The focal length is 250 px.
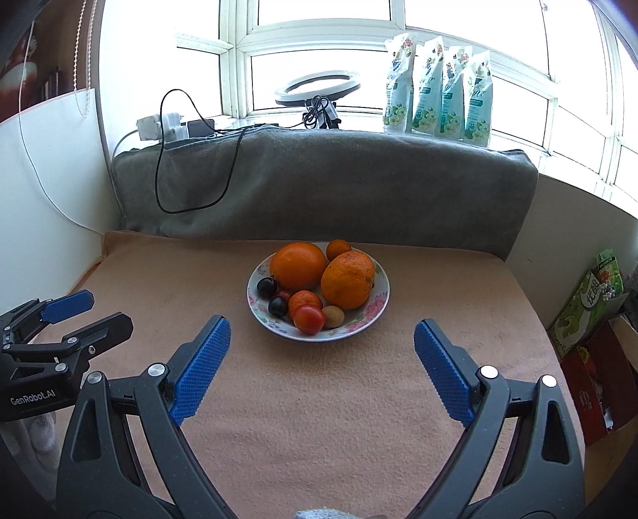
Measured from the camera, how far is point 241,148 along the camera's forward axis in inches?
13.06

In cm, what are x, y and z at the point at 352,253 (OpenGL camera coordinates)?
(3.6, -0.2, -28.1)

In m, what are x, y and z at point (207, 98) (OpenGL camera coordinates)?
(-0.470, 0.635, -0.798)

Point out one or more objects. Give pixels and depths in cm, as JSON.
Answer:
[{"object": "bench", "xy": [319, 399], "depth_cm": 20.6}]

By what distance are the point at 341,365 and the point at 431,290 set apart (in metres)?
0.17

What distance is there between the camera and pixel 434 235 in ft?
1.23

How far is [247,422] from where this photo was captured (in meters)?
0.18

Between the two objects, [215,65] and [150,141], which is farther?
[215,65]

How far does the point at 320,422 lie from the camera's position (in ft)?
0.60

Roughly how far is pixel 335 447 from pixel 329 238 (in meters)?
0.30

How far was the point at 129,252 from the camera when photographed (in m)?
0.41

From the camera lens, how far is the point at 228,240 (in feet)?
1.35

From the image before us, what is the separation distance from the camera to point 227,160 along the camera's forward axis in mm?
341

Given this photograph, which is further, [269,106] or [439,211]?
[269,106]

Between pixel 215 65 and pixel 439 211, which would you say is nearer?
pixel 439 211

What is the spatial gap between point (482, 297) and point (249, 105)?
1146 millimetres

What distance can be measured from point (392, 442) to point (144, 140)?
2.033 feet

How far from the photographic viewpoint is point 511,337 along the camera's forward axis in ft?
0.78
